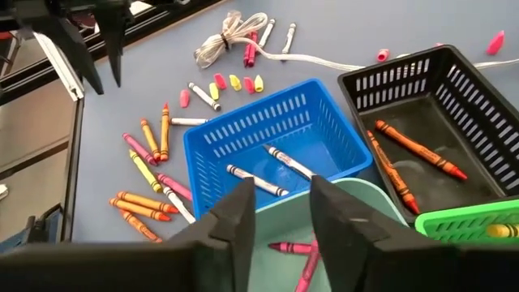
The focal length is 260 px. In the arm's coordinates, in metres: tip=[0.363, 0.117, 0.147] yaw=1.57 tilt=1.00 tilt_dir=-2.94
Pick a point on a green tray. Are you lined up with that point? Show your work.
Green tray: at (456, 225)
Where the gripper would land if lowered straight down: (323, 261)
Offset right in the picture ≈ 0.095 m
Offset up in the picture ≈ 0.010 m
Picture right, in the arm's axes = (cos(yaw), sin(yaw)) = (cos(1.57), sin(1.57)) = (0.001, 1.000)
Picture up, in the arm's axes = (-sin(yaw), cos(yaw)) = (-1.000, 0.001)
Move = offset right * picture right + offset up * picture up = 0.095 * (0.001, 1.000) + 0.010 * (-1.000, 0.001) = (-0.010, 0.095) m
Goal = tip + move = (0.363, 0.117) + (-0.010, 0.095) = (0.353, 0.212) m
Distance to move = sqrt((-0.010)^2 + 0.095^2) = 0.096 m
Lined up (within 0.02 m)? 0.096 >= 0.02, so no
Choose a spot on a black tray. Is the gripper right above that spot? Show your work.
Black tray: at (424, 92)
Where the gripper would land if lowered straight down: (323, 261)
Offset right in the picture ≈ 0.131 m
Offset up in the picture ≈ 0.164 m
Picture right, in the arm's axes = (cos(yaw), sin(yaw)) = (cos(1.57), sin(1.57)) = (0.001, 1.000)
Picture up, in the arm's axes = (-sin(yaw), cos(yaw)) = (-1.000, 0.001)
Move = offset right * picture right + offset up * picture up = 0.131 * (0.001, 1.000) + 0.164 * (-1.000, 0.001) = (-0.164, 0.131) m
Goal = tip + move = (0.363, 0.117) + (-0.164, 0.131) = (0.199, 0.248) m
Distance to move = sqrt((-0.164)^2 + 0.131^2) = 0.210 m
Lined up (within 0.02 m)? 0.210 >= 0.02, so no
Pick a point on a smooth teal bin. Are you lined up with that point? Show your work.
Smooth teal bin: at (284, 219)
Where the gripper would land if lowered straight down: (323, 261)
Offset right in the picture ≈ -0.025 m
Offset up in the picture ≈ 0.029 m
Picture right, in the arm's axes = (cos(yaw), sin(yaw)) = (cos(1.57), sin(1.57)) = (0.001, 1.000)
Picture up, in the arm's axes = (-sin(yaw), cos(yaw)) = (-1.000, 0.001)
Move = offset right * picture right + offset up * picture up = -0.025 * (0.001, 1.000) + 0.029 * (-1.000, 0.001) = (-0.029, -0.025) m
Goal = tip + move = (0.363, 0.117) + (-0.029, -0.025) = (0.334, 0.092) m
Distance to move = sqrt((-0.029)^2 + (-0.025)^2) = 0.038 m
Lined up (within 0.02 m)? 0.038 >= 0.02, so no
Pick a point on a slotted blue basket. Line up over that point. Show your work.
Slotted blue basket: at (294, 121)
Where the gripper would land if lowered straight down: (323, 261)
Offset right in the picture ≈ -0.011 m
Offset up in the picture ≈ 0.146 m
Picture right, in the arm's axes = (cos(yaw), sin(yaw)) = (cos(1.57), sin(1.57)) = (0.001, 1.000)
Picture up, in the arm's axes = (-sin(yaw), cos(yaw)) = (-1.000, 0.001)
Move = offset right * picture right + offset up * picture up = -0.011 * (0.001, 1.000) + 0.146 * (-1.000, 0.001) = (-0.146, -0.011) m
Goal = tip + move = (0.363, 0.117) + (-0.146, -0.011) = (0.217, 0.106) m
Distance to move = sqrt((-0.146)^2 + (-0.011)^2) = 0.146 m
Lined up already (within 0.02 m)? 0.146 >= 0.02, so no
